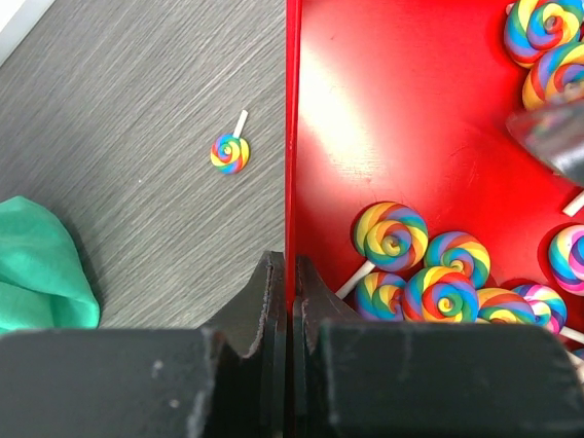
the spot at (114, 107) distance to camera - 299 mm
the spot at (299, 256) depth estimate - 139 mm
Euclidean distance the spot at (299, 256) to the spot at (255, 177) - 121 mm
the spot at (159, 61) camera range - 282 mm
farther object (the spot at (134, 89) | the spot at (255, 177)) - The spot at (134, 89)
